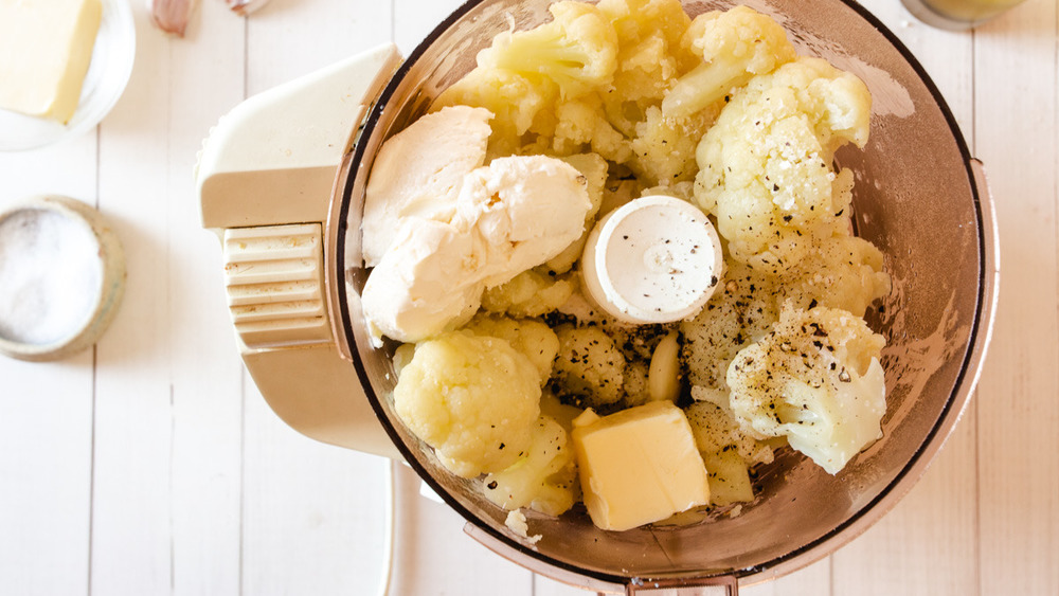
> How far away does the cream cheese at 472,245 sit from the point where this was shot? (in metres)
0.291
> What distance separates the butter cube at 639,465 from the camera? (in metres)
0.311
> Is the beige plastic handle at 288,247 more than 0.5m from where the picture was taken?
no
